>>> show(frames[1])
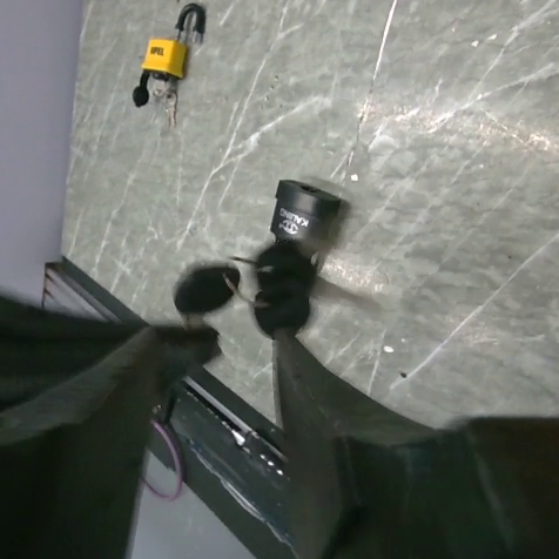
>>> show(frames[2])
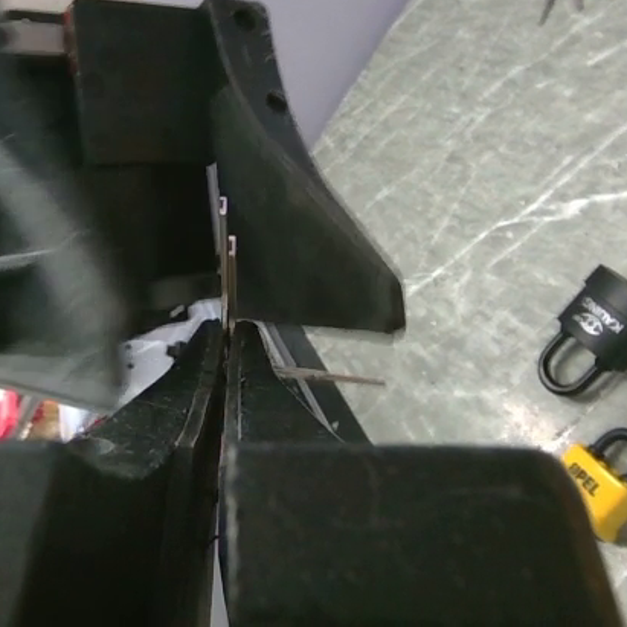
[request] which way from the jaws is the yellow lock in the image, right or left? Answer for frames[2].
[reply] Right.
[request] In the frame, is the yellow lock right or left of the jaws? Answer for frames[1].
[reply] Left.
